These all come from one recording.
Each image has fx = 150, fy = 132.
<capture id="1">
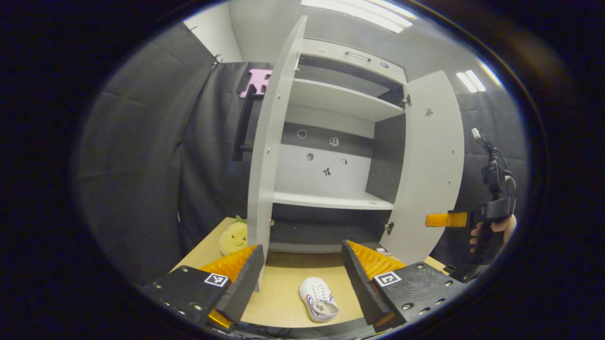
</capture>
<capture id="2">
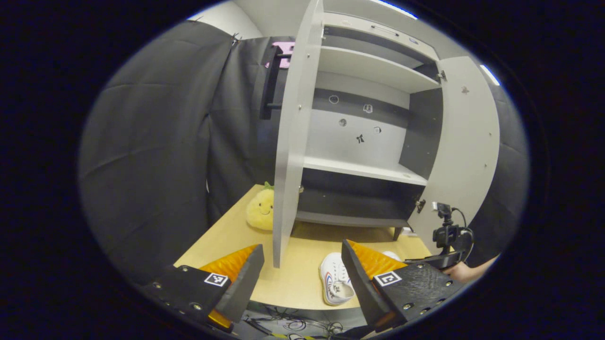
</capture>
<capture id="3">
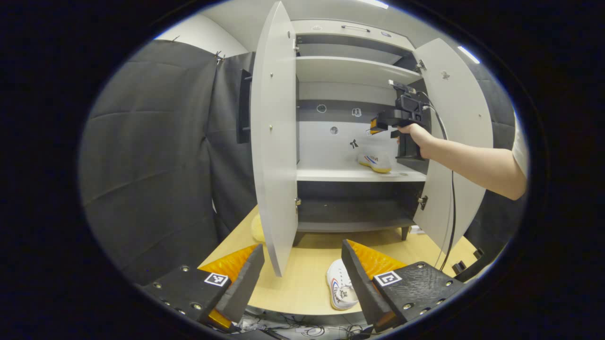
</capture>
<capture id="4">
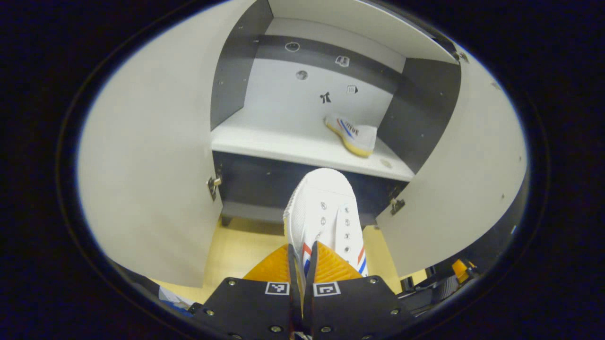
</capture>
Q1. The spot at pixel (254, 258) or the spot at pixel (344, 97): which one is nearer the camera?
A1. the spot at pixel (254, 258)

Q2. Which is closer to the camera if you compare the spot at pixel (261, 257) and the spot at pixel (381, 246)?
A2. the spot at pixel (261, 257)

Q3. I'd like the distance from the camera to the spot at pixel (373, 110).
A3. around 396 millimeters

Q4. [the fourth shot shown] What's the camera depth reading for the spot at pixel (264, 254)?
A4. around 284 millimeters

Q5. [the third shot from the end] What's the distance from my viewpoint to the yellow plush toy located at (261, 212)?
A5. around 471 millimeters

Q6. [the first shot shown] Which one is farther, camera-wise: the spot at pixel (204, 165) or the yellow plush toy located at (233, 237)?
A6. the spot at pixel (204, 165)

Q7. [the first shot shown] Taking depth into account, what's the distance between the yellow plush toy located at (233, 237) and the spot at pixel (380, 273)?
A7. around 487 millimeters

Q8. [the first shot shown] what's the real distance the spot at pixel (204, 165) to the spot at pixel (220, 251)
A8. around 463 millimeters

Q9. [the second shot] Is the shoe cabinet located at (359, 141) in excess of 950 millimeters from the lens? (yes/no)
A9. no

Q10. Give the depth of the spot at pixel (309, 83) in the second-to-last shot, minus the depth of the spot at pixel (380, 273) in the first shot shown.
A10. 482 millimeters

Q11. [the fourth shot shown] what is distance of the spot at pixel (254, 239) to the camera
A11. around 307 millimeters

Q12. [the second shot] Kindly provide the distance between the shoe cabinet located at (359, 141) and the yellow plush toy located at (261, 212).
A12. around 499 millimeters

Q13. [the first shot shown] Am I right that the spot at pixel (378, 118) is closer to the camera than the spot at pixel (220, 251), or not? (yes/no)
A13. no

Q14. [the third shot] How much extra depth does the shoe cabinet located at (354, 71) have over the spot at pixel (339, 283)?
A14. around 122 millimeters

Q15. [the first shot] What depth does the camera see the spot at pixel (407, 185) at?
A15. around 429 millimeters

